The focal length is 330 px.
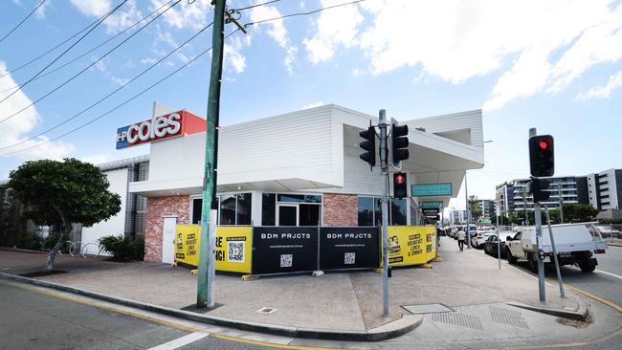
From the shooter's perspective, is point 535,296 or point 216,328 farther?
point 535,296

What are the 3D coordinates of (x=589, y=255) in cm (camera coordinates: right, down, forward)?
(1031, 299, 1202)

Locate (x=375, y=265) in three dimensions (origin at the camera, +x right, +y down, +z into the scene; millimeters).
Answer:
(2412, 3377, 12141)

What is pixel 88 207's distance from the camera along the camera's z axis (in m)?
12.8

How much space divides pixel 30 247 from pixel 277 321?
26.0 m

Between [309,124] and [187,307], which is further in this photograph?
[309,124]

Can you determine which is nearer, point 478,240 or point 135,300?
point 135,300

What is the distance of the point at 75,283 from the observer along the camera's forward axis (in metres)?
10.2

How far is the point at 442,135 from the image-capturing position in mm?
17094

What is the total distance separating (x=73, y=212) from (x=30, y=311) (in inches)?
256

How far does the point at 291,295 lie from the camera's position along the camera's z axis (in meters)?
8.30

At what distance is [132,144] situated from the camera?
17.4 meters

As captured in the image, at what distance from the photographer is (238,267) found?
434 inches

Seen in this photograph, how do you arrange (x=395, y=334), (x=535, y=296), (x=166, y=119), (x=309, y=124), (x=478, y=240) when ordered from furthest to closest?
(x=478, y=240) → (x=166, y=119) → (x=309, y=124) → (x=535, y=296) → (x=395, y=334)

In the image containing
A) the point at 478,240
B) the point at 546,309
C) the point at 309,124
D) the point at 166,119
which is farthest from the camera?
the point at 478,240

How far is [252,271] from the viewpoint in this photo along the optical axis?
10617 millimetres

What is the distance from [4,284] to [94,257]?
319 inches

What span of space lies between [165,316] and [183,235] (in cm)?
681

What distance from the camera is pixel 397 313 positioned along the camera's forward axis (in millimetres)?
6863

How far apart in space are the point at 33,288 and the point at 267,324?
8.78 m

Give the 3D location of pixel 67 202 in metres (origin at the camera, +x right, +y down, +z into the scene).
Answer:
(-9.35, 1.05, 12.48)

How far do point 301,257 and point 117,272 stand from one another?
7.31 metres

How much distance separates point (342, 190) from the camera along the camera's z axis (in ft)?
50.1
